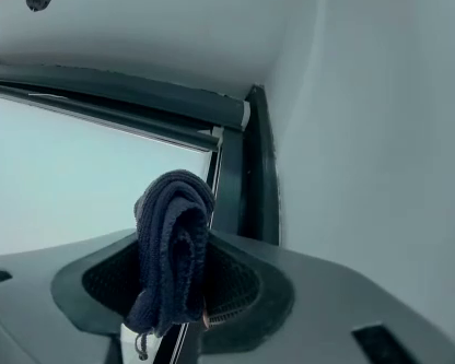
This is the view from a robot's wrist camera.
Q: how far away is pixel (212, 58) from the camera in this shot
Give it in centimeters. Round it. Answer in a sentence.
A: Relative to the camera, pixel (212, 58) sits at a depth of 25 centimeters.
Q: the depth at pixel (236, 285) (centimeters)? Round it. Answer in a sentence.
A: The distance from the camera to pixel (236, 285) is 8 centimeters.
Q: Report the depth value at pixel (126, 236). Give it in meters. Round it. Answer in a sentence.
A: Measured from the camera, pixel (126, 236) is 0.08 meters away.
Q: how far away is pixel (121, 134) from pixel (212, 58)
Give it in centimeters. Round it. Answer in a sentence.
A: The Euclidean distance from pixel (212, 58) to pixel (121, 134) measures 25 centimeters.
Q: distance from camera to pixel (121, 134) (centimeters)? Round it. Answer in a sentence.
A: The camera is separated from pixel (121, 134) by 29 centimeters.
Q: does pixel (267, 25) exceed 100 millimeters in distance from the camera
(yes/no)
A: Yes
